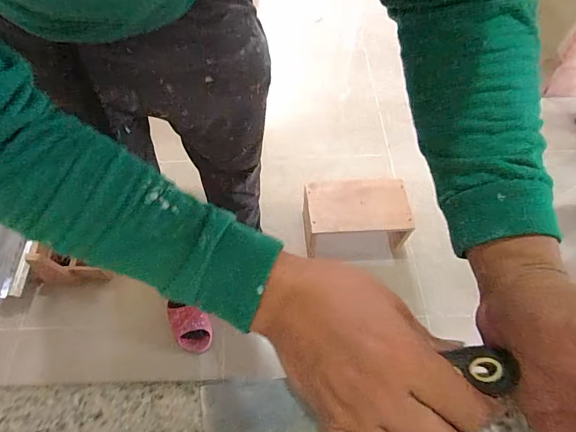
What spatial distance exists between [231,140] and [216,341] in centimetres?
64.6

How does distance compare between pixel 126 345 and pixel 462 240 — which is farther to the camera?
pixel 126 345

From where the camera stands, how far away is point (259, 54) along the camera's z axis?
0.652m

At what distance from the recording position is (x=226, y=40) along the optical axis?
1.914 feet

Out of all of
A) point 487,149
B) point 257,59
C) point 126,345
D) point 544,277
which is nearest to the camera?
point 544,277

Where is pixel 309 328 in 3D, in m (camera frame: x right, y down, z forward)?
(0.012, 0.067, 0.229)

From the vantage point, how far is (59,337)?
1186 millimetres

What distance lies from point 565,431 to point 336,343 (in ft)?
0.458

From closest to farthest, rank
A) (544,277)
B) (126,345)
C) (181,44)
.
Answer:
1. (544,277)
2. (181,44)
3. (126,345)

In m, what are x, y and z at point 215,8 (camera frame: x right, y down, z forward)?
(-0.104, -0.294, 0.535)

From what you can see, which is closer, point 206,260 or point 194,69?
point 206,260

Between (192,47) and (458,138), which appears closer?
(458,138)

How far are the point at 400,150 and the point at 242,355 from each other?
37.14 inches

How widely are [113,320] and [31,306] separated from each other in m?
0.256

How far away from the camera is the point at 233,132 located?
2.406 feet

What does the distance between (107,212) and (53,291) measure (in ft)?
3.954

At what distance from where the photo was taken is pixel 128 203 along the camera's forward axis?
0.832 feet

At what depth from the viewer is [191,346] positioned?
107.9 cm

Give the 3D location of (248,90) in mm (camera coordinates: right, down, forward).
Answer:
(-72, -223, 679)

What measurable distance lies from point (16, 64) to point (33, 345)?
1176 mm

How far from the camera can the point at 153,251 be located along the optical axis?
25.0 cm

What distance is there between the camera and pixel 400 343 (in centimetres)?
21.2

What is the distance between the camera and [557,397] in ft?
0.744
